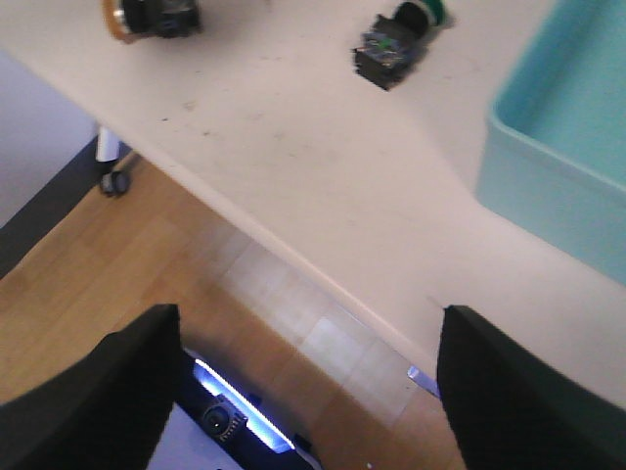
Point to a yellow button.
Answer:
(148, 15)

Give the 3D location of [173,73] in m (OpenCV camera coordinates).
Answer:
(-0.114, -0.125, 0.405)

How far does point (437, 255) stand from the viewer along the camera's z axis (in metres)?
0.32

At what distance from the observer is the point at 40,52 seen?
1.410ft

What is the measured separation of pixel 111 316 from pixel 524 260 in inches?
40.52

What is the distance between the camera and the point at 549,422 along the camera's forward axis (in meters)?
0.07

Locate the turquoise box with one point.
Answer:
[558, 166]

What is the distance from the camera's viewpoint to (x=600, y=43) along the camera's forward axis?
0.36 meters

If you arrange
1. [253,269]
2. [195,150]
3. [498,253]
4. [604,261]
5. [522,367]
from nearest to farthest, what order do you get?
[522,367] < [604,261] < [498,253] < [195,150] < [253,269]

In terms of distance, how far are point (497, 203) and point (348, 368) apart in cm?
77.8

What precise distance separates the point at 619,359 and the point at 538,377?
0.25m

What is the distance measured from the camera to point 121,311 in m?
1.13

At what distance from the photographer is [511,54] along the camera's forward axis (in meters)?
0.37

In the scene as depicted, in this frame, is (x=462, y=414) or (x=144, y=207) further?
(x=144, y=207)

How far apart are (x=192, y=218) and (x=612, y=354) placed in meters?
1.02

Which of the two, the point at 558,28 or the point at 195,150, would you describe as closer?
the point at 558,28

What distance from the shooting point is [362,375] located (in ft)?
3.32

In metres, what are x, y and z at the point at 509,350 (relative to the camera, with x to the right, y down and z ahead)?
(0.038, 0.024, 0.092)

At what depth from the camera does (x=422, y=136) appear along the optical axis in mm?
355
